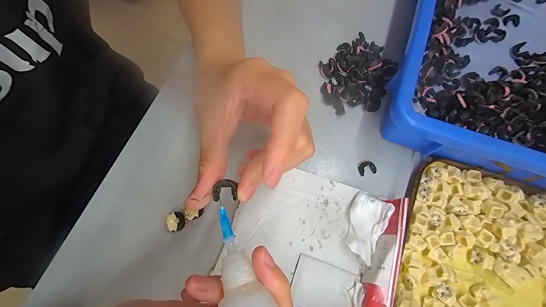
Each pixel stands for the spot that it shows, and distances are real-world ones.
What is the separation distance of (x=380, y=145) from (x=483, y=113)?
0.305ft

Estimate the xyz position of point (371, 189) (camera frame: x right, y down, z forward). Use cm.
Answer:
(9.2, 3.3, 23.2)

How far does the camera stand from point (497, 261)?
0.200 m

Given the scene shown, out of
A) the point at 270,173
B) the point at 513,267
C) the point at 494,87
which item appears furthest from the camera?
the point at 494,87

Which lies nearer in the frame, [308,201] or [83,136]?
[308,201]

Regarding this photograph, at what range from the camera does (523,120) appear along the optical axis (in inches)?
9.45

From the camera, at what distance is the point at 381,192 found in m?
0.232

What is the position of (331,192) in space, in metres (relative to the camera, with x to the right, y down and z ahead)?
(0.054, 0.036, 0.228)

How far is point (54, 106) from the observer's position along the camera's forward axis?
258mm

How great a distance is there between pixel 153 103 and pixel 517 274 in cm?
34.3

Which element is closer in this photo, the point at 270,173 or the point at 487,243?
the point at 270,173

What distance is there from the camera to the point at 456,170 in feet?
0.740

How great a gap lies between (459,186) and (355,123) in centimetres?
10.6

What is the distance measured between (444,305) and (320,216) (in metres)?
0.113

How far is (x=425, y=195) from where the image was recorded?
0.704 ft

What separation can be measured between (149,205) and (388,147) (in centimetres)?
23.1

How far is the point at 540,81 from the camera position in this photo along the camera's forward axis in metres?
0.258

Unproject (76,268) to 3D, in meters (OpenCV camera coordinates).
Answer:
(-0.157, 0.092, 0.199)

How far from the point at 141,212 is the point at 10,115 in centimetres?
14.9

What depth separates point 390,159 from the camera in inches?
9.49

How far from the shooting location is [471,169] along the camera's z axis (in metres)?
0.222

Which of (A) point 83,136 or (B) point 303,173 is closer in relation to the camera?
(B) point 303,173

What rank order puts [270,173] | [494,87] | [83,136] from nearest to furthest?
1. [270,173]
2. [494,87]
3. [83,136]
